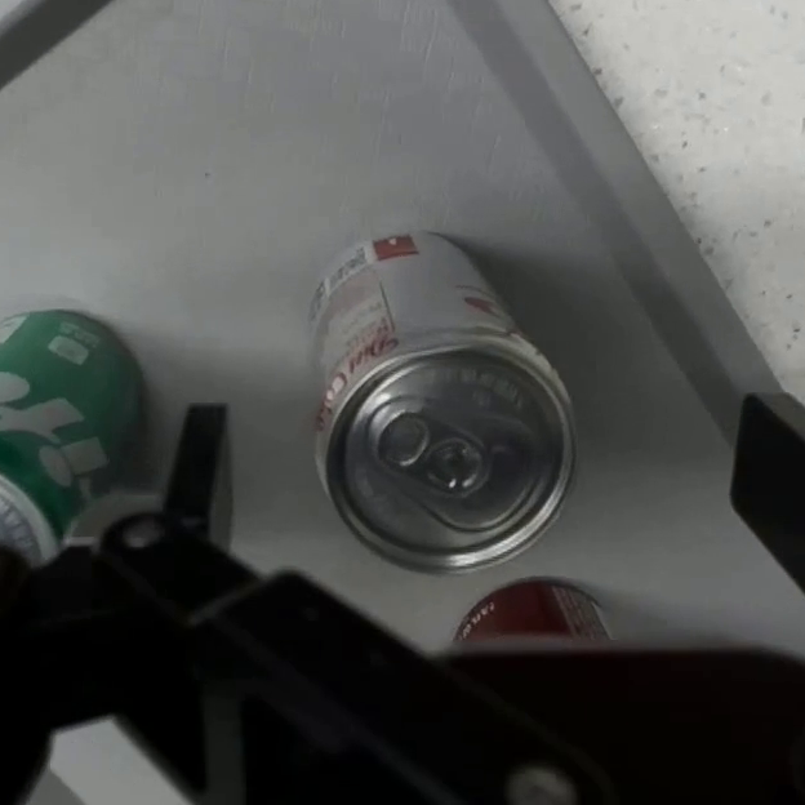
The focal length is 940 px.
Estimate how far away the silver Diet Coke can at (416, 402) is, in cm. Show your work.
Actual size ≈ 5.2 cm
Opposite edges: (319, 406), (568, 398)
Size in pixels = √((568 − 319)² + (406 − 398)²) = 249 px
Distance from the camera = focal length × actual size / size in pixels = 940 × 5.2 / 249 = 19.6 cm
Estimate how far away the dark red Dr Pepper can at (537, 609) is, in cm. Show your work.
Actual size ≈ 4.2 cm
Opposite edges: (469, 611), (598, 609)
Size in pixels = √((598 − 469)² + (611 − 609)²) = 129 px
Distance from the camera = focal length × actual size / size in pixels = 940 × 4.2 / 129 = 30.6 cm
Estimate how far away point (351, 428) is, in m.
0.197
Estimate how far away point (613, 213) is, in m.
0.278
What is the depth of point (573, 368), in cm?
30.3
